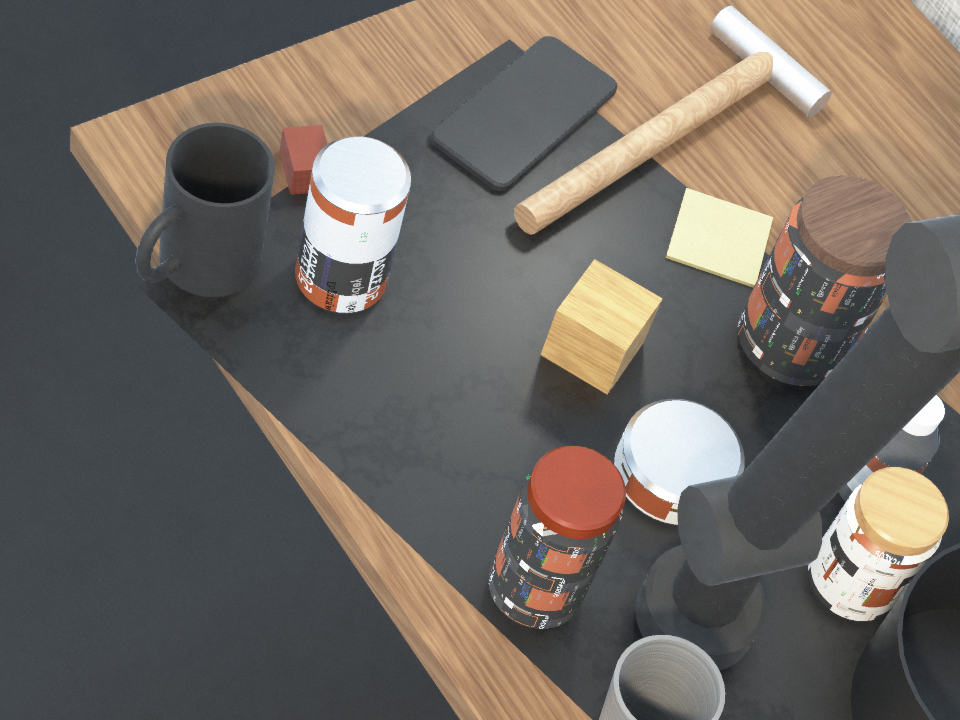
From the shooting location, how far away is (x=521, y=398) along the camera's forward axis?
1387mm

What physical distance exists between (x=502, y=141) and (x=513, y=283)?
12.7 cm

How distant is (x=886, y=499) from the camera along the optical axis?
4.150ft

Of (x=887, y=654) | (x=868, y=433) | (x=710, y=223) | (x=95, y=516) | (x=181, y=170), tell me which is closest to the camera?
(x=868, y=433)

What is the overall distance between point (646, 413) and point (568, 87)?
0.32 meters

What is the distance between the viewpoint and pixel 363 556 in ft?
4.27

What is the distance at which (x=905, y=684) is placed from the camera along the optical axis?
1.21m

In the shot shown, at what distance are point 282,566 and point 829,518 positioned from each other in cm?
96.4

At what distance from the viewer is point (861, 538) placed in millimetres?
1267

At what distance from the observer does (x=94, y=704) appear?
82.07 inches

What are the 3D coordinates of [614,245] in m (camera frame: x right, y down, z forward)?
(0.100, -0.085, 1.479)

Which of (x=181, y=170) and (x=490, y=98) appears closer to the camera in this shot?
(x=181, y=170)

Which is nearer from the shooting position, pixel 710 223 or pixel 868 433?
pixel 868 433

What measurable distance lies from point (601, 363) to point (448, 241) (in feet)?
0.52

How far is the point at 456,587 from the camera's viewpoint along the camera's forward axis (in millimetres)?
1295

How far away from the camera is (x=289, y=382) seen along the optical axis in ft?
4.46

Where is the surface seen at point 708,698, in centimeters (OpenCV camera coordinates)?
(13.5, 20.1, 117.9)
